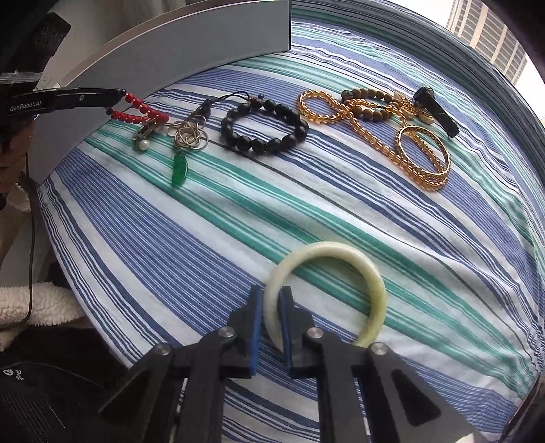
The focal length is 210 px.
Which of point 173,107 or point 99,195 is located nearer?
point 99,195

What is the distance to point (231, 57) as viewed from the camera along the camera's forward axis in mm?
219

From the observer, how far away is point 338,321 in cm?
12.1

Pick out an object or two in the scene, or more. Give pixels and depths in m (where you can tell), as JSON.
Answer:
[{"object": "striped bedspread", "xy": [306, 218], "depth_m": 0.143}, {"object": "jade bangle", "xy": [327, 290]}]

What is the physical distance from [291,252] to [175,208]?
94 mm

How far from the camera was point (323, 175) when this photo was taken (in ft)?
0.510

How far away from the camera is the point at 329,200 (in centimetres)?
14.8

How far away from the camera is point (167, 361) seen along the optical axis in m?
0.060

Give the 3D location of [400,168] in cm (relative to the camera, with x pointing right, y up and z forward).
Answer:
(11.8, 6.1, 15.6)

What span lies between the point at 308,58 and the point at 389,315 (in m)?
0.336

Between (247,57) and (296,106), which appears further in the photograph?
(247,57)

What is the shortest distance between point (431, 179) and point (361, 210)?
0.089 m

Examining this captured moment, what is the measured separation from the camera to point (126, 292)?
0.130 meters

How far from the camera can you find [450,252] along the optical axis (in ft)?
0.422

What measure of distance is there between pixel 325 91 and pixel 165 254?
0.234 m

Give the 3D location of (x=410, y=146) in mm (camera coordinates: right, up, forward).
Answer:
(144, 91, 166)

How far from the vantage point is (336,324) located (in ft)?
0.393

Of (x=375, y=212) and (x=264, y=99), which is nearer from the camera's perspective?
(x=375, y=212)
